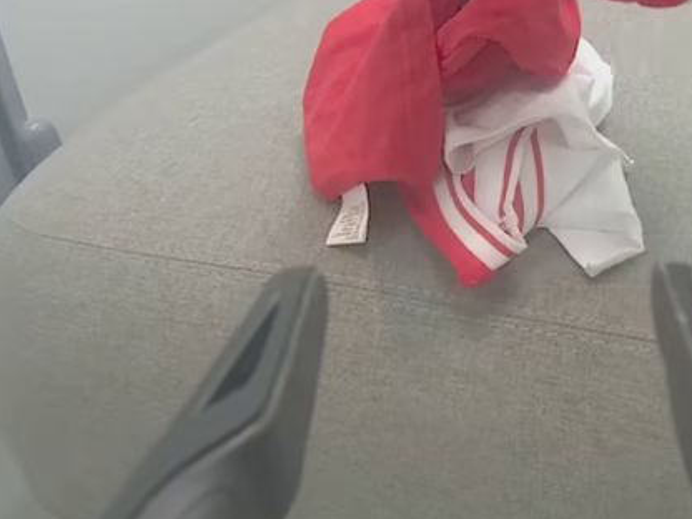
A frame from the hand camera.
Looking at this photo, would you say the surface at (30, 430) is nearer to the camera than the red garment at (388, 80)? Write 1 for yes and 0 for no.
0
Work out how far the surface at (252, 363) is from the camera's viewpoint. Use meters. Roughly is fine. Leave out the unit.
0.10
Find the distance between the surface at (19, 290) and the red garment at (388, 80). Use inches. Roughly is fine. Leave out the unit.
10
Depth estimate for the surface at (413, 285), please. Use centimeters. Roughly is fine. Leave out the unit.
40
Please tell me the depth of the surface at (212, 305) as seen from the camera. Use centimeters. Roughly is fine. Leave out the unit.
44
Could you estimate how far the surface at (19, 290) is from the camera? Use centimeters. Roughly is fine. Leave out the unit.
51
